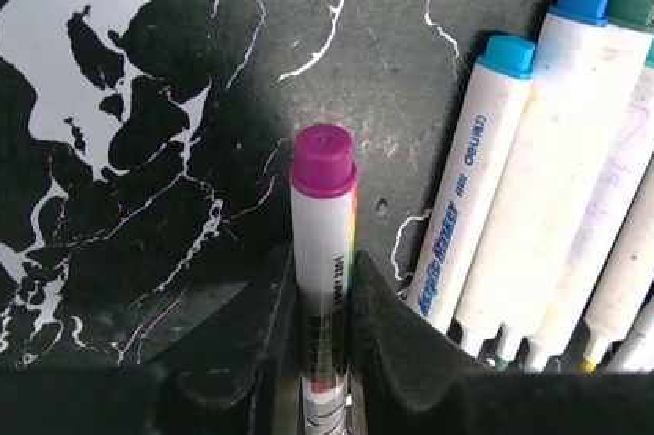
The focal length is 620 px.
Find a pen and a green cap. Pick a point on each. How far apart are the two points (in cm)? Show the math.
Pen: pixel (503, 73), depth ≈ 13.2 cm
Green cap: pixel (629, 10), depth ≈ 13.6 cm
Offset in the image plane ≈ 3.3 cm
Depth offset = 13.6 - 13.2 = 0.4 cm
Straight-line distance = √(offset in the image plane² + depth offset²) = √(3.3² + 0.4²) = 3.3 cm
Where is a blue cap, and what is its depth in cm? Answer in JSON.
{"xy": [580, 2], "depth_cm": 13.1}
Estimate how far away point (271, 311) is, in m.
0.098
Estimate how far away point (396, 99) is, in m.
0.138
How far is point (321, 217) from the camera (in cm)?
9.9
